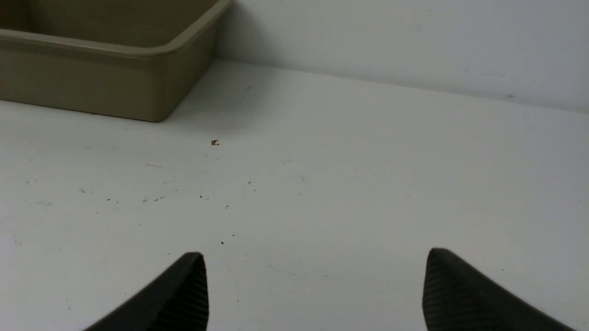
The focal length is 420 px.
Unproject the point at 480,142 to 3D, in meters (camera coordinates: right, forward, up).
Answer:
(0.204, 0.483, 0.035)

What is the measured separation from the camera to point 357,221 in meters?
0.36

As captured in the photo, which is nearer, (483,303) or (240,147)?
(483,303)

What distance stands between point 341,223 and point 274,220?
0.187 feet

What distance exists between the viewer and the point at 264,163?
0.41 metres

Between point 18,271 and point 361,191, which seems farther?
point 361,191

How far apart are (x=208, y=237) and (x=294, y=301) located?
0.09m

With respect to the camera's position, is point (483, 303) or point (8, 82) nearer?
point (483, 303)

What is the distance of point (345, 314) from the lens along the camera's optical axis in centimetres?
28.2

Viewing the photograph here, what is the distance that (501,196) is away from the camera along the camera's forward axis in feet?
1.32

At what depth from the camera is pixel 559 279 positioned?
0.33 metres

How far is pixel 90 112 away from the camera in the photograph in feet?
1.45

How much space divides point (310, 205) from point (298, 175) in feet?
0.14

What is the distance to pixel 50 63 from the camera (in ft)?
1.30

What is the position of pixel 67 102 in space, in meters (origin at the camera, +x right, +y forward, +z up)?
(-0.244, 0.435, 0.074)

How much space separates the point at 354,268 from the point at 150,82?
10.04 inches

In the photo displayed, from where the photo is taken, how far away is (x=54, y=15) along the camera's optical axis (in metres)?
0.57

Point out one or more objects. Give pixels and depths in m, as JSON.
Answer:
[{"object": "brown crumb", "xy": [214, 143], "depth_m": 0.427}, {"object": "bin", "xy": [92, 87], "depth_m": 0.410}]
